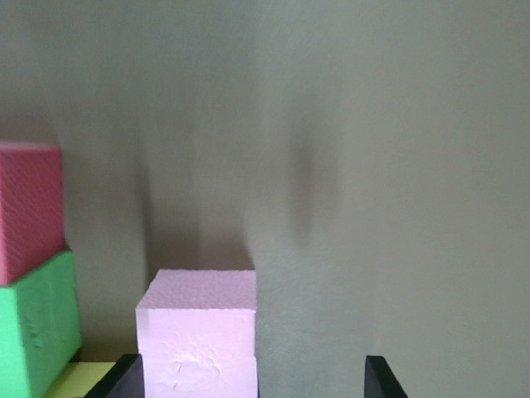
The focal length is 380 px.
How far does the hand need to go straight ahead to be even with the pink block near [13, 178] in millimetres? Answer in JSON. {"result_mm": 8}
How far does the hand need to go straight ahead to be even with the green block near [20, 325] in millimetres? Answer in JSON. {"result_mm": 8}
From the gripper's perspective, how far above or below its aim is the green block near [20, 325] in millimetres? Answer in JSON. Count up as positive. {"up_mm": 20}
